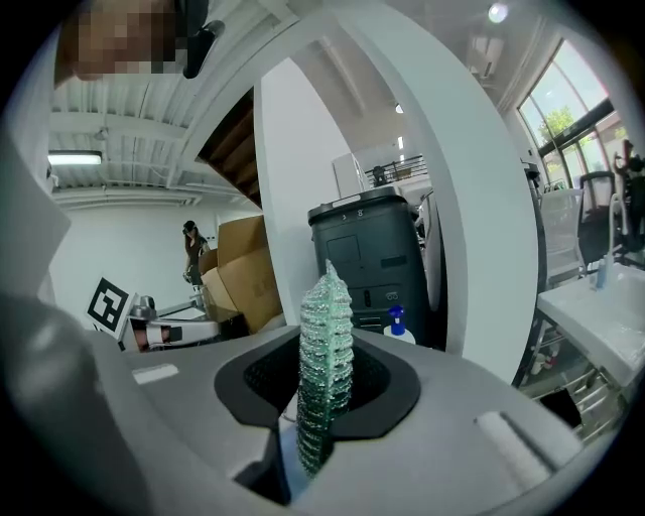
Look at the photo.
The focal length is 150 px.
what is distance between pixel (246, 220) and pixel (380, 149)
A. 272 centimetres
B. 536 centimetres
B. 536 centimetres
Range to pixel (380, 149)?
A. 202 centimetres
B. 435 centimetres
B. 435 centimetres
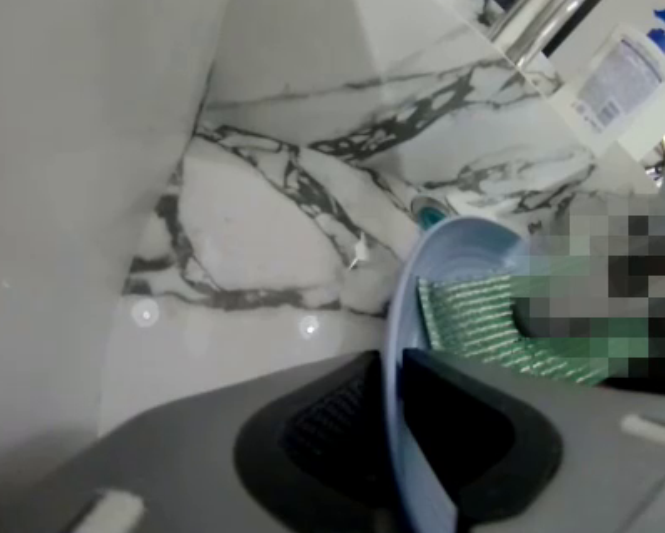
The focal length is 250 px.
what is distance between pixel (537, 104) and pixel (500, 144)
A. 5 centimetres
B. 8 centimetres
A. 5 centimetres
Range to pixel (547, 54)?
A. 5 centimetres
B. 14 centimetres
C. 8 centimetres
B. 14 centimetres
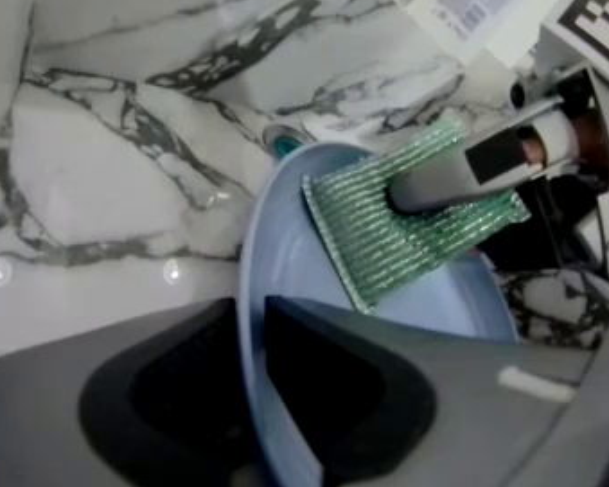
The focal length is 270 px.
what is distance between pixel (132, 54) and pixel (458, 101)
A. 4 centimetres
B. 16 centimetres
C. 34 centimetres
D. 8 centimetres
C. 34 centimetres
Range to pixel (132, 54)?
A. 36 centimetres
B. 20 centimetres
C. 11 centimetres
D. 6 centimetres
C. 11 centimetres
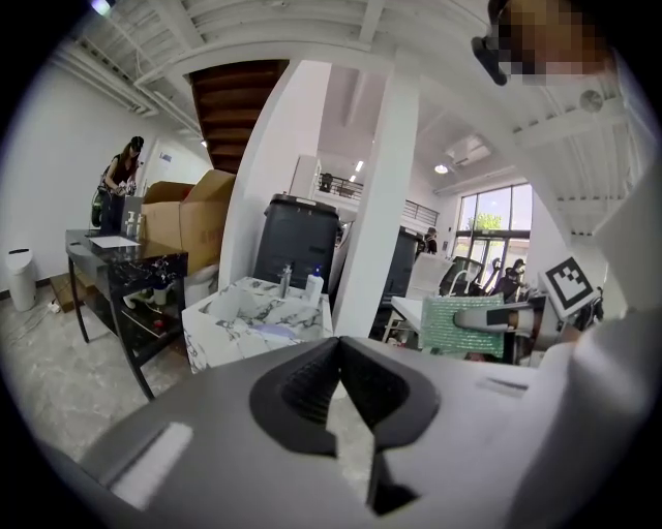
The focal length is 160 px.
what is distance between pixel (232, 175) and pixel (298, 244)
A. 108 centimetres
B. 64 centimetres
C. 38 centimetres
B. 64 centimetres
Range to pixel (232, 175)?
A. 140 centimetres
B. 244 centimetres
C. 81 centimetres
C. 81 centimetres
